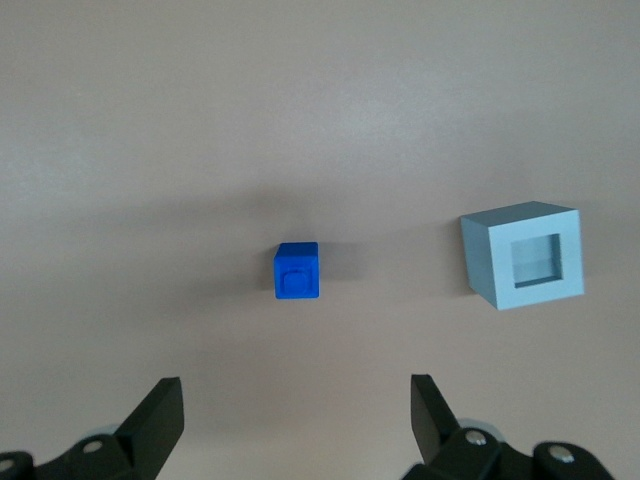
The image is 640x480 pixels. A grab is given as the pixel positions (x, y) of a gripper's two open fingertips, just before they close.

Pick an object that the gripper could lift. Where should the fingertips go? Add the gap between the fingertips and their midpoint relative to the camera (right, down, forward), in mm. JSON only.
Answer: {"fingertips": [[267, 270], [329, 269]], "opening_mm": 67, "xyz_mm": [-29, 32, 420]}

